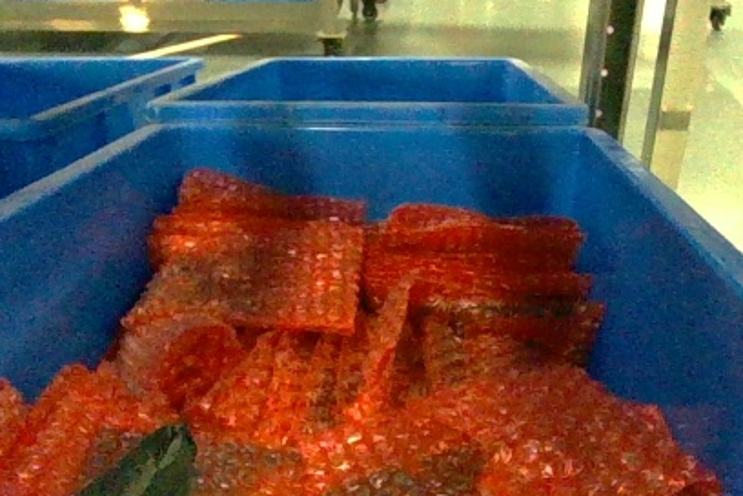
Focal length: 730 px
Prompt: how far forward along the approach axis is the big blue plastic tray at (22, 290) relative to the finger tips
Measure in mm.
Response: 228mm

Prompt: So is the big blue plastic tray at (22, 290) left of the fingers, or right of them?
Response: left

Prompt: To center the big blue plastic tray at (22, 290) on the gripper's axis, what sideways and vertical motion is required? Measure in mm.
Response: 206mm left, 114mm down

